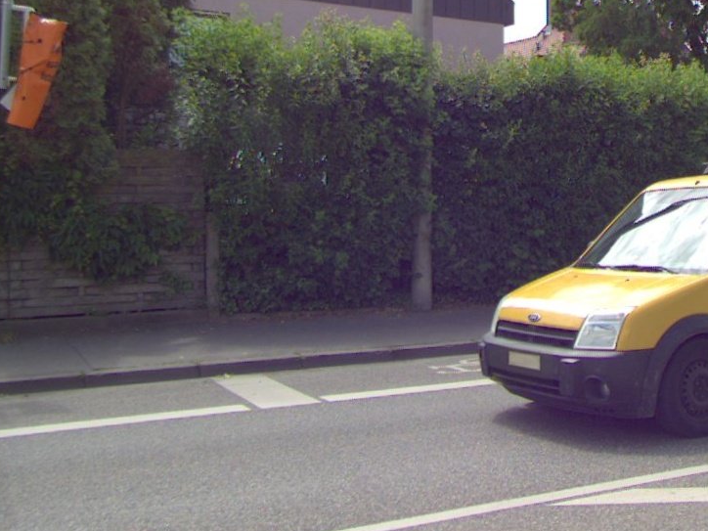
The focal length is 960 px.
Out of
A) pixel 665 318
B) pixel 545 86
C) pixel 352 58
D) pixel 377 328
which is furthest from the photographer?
pixel 545 86

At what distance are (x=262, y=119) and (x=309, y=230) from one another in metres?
1.43

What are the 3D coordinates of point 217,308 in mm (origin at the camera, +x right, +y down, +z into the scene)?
(-1590, 470, 11772)

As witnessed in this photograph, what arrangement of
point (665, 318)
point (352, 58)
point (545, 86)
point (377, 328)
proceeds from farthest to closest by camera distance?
point (545, 86) → point (352, 58) → point (377, 328) → point (665, 318)

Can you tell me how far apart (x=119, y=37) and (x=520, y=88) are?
513cm

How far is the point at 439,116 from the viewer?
12.5 m

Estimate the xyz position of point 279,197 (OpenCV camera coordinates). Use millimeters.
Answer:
(-869, -784, 11524)

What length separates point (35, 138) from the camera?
10695mm

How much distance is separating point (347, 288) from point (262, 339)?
268cm

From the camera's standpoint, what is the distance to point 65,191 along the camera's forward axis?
36.0ft

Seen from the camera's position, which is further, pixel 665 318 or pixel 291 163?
pixel 291 163

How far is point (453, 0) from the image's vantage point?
24456 mm

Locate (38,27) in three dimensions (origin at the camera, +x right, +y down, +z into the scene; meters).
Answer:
(-2.83, -2.07, 8.90)

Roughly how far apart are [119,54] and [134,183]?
1529 millimetres

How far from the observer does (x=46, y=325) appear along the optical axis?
10.9 meters

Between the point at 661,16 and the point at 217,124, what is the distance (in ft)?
75.7

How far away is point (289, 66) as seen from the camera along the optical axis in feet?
37.8

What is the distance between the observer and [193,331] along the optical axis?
34.1ft

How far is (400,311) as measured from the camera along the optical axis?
38.7 feet

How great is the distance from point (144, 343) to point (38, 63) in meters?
2.74

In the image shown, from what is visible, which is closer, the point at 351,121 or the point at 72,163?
the point at 72,163

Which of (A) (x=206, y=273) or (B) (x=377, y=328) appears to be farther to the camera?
(A) (x=206, y=273)

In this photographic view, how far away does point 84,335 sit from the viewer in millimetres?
10203
